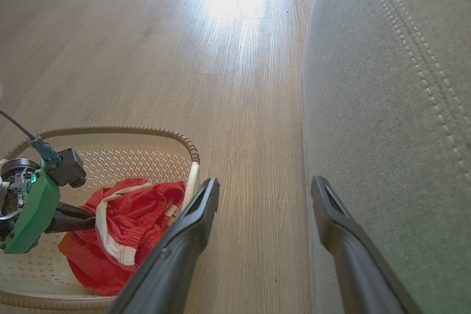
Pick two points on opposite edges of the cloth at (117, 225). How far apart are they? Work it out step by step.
Actual size ≈ 17.1 cm
Edge pixels: (77, 278), (150, 183)
Size in the image = √((150 − 77)² + (278 − 183)²) = 120 px
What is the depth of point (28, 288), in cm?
31.6
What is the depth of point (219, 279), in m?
0.370
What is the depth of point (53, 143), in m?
0.332
